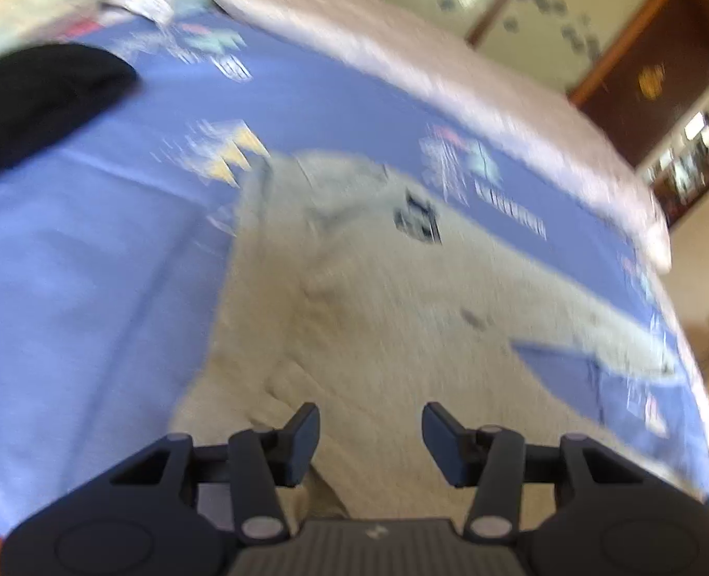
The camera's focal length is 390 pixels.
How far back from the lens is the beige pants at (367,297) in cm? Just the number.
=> 31.8
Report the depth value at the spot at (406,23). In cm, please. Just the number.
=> 106.1
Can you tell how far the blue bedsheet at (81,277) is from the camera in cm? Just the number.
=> 22.7
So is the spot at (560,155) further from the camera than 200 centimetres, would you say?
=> No
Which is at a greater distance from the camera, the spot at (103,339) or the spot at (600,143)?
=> spot at (600,143)
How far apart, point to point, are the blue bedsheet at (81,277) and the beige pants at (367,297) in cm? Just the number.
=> 22.6
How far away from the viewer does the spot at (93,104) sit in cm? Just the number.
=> 30.7
